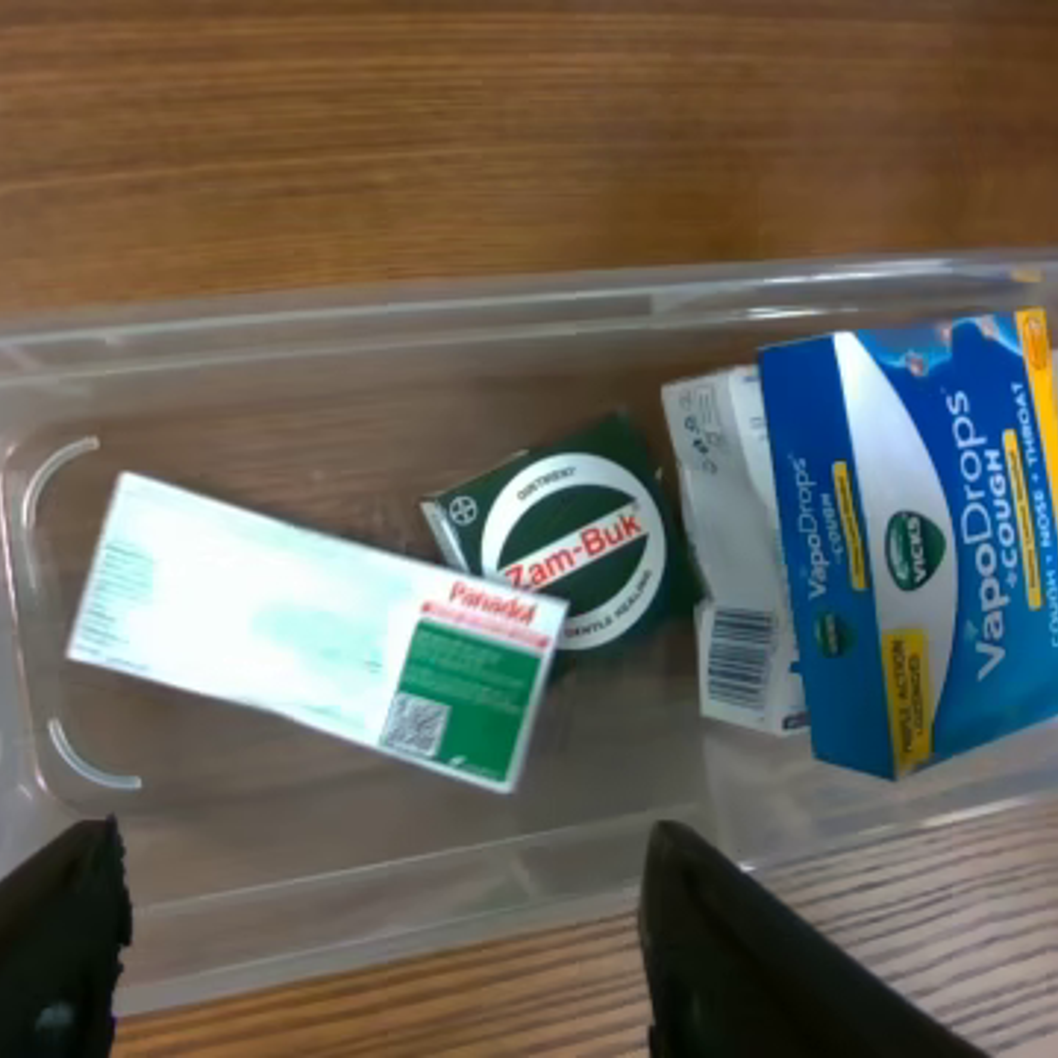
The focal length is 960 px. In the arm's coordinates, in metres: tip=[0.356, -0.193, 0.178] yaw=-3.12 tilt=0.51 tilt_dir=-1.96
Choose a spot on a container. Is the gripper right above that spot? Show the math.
Container: pixel (324, 401)
Where the gripper would land: (245, 657)
Error right in the picture ≈ 0.023 m
Error up in the picture ≈ 0.075 m
Picture right, in the arm's axes = (cos(yaw), sin(yaw)) = (cos(-3.12), sin(-3.12)) = (-1.000, -0.022)
Picture up, in the arm's axes = (-sin(yaw), cos(yaw)) = (0.022, -1.000)
Move = error right × picture right + error up × picture up = 0.023 × (-1.000, -0.022) + 0.075 × (0.022, -1.000) = (-0.021, -0.076) m
Goal = tip + move = (0.356, -0.193) + (-0.021, -0.076) = (0.335, -0.269) m
Length of the move = √((-0.021)² + (-0.076)²) = 0.079 m
Lined up (within 0.02 m)? 0.079 ≥ 0.02, so no
